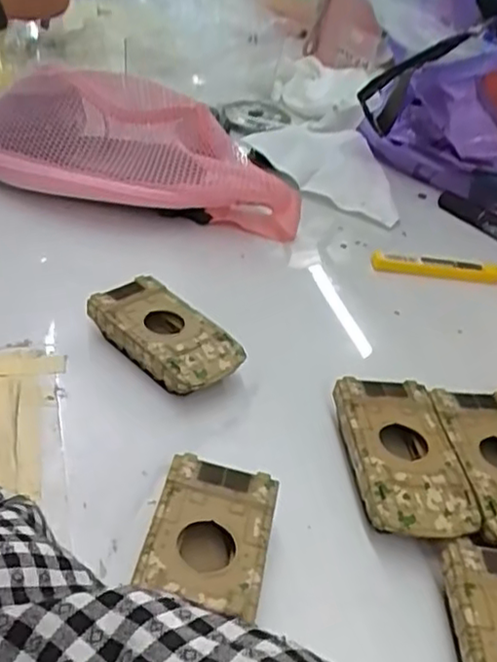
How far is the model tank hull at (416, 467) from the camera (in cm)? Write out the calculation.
Endpoints: (380, 381), (432, 538)
Actual span ~ 8.4 cm
Span in the image = sqrt((432 - 380)**2 + (538 - 381)**2) = 165 px
Focal length ~ 660 px
Depth = focal length * actual span / span in the image = 660 * 8.4 / 165 = 33.6 cm
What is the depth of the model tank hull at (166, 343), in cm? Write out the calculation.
Endpoints: (110, 289), (219, 382)
Actual span ~ 8.6 cm
Span in the image = sqrt((219 - 110)**2 + (382 - 289)**2) = 143 px
Depth = focal length * actual span / span in the image = 660 * 8.6 / 143 = 39.7 cm
